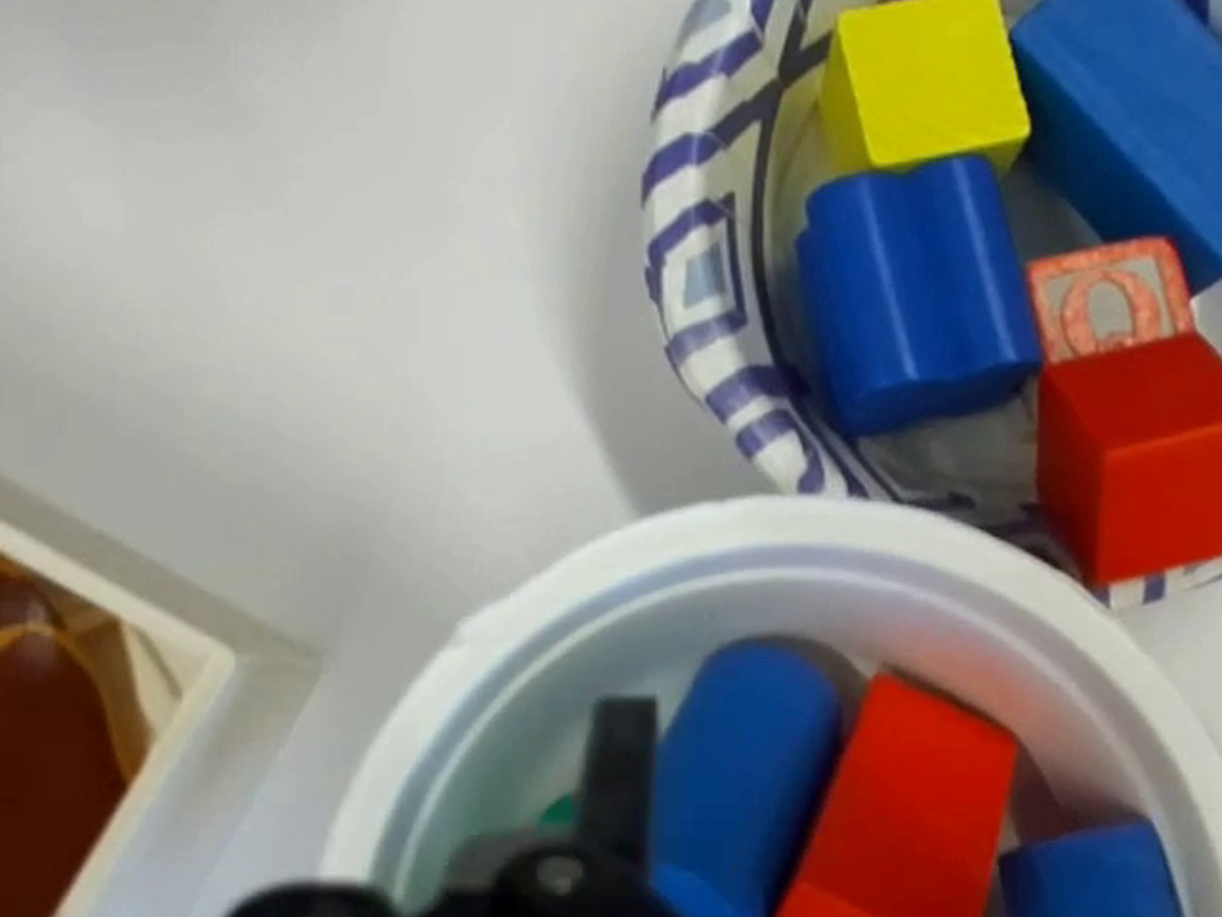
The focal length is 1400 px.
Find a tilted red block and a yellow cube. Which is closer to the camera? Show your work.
Tilted red block: at (913, 814), depth ≈ 21.6 cm
Yellow cube: at (925, 85), depth ≈ 25.3 cm
Comparison: 21.6 < 25.3
Closer: tilted red block
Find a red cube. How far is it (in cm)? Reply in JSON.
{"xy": [1150, 465], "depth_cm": 23.0}
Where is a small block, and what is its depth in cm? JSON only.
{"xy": [1114, 298], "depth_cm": 25.9}
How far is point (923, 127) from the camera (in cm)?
25.2
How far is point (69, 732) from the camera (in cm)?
25.4
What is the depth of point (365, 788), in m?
0.215
